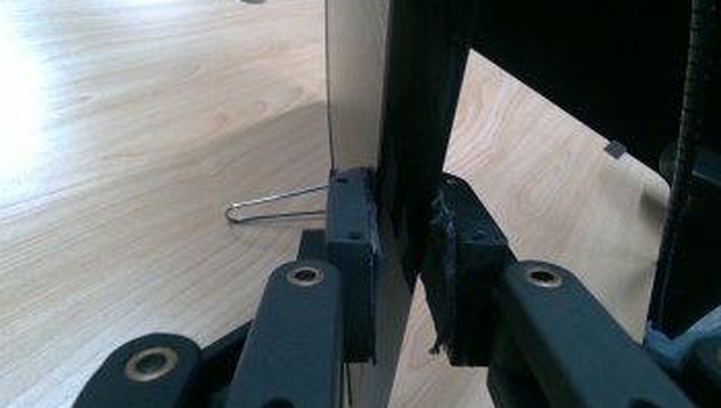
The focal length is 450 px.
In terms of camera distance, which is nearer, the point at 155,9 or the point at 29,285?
the point at 29,285

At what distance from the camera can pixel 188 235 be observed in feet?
0.866

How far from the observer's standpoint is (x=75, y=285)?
220mm

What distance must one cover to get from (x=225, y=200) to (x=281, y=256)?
0.054 m

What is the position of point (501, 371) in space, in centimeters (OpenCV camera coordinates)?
(2.4, 2.9, 7.8)

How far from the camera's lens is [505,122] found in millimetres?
514

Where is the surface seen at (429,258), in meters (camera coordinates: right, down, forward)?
(0.015, 0.012, 0.096)

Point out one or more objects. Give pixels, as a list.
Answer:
- wire stand [275, 202]

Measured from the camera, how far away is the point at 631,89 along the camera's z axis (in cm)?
68.5

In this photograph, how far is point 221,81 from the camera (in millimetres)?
377

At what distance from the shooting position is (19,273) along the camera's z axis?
0.215 m

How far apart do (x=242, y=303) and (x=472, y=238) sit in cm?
19.4

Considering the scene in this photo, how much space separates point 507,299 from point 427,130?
0.032 m

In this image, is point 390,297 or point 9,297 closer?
point 390,297

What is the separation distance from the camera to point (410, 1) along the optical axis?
0.225 ft

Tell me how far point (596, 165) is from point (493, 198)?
0.201 metres

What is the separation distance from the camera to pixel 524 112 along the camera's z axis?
55.2 cm
